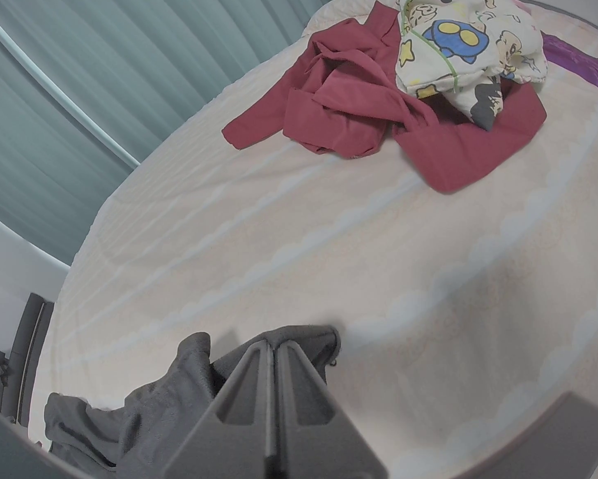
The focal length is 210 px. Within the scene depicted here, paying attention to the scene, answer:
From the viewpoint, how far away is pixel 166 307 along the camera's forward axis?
204 millimetres

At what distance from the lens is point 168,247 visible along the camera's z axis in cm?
27.0

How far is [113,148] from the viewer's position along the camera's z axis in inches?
40.71

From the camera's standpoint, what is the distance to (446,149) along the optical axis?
0.126 meters

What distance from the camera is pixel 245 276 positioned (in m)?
0.179

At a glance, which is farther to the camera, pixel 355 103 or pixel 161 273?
pixel 161 273

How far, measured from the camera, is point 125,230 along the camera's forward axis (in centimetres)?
42.8

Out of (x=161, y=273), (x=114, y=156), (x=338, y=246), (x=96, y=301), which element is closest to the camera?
(x=338, y=246)

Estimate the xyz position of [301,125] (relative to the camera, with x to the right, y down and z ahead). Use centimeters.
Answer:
(0.6, -12.8, 22.2)

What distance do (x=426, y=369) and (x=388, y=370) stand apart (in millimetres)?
20

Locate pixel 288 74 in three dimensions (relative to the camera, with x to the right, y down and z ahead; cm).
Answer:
(-0.7, -21.8, 23.8)

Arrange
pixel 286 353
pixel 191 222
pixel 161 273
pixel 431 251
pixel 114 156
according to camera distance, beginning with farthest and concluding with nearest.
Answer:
pixel 114 156
pixel 191 222
pixel 161 273
pixel 431 251
pixel 286 353

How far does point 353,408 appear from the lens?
9.8 centimetres

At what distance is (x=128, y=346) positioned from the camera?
7.79 inches

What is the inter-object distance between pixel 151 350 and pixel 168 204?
0.897ft

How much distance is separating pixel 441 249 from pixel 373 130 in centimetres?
11.8

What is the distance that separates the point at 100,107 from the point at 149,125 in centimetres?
35.4

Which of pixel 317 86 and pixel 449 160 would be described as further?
pixel 317 86

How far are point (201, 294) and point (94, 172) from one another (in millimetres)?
1758

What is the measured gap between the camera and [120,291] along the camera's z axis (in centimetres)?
27.6

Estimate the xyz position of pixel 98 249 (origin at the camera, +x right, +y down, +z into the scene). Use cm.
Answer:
(-63.5, 3.8, 49.8)

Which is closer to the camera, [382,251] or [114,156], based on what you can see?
[382,251]

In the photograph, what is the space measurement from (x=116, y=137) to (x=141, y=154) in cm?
21.4
